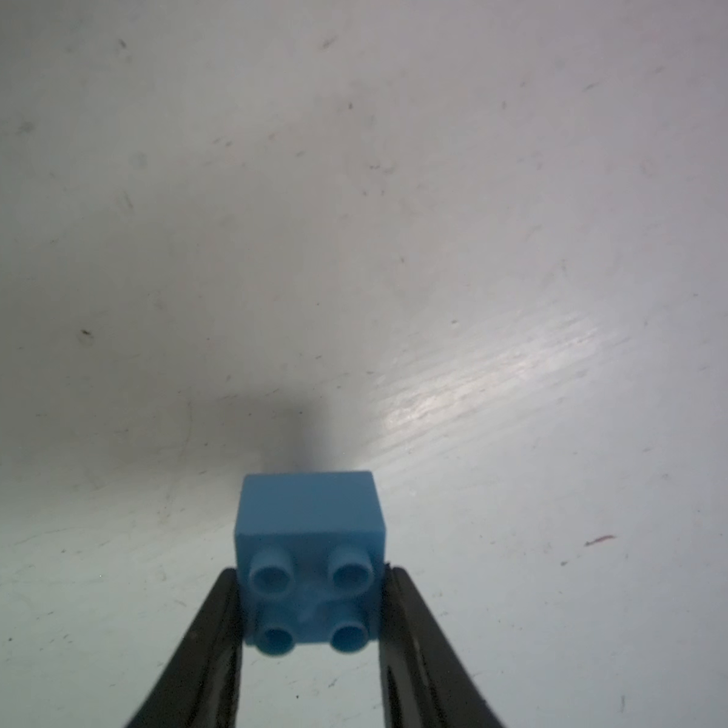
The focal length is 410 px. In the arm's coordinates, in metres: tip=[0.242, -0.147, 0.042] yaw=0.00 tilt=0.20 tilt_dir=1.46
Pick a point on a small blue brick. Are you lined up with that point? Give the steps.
Small blue brick: at (310, 542)
Spot straight below the gripper: (316, 589)
Error right in the picture: about -0.001 m
Error up in the picture: about 0.017 m
Picture right, in the arm's axes = (cos(yaw), sin(yaw)) = (cos(0.00), sin(0.00)) = (1.000, 0.000)
Picture up, in the arm's axes = (-sin(yaw), cos(yaw)) = (0.000, 1.000)
Move = error right * picture right + error up * picture up = -0.001 * (1.000, 0.000) + 0.017 * (0.000, 1.000) = (-0.001, 0.017) m
New position = tip + move = (0.242, -0.147) + (-0.001, 0.017) = (0.241, -0.130) m
Distance to move = sqrt((-0.001)^2 + 0.017^2) = 0.017 m
Lined up (within 0.02 m)? 0.017 < 0.02, so yes
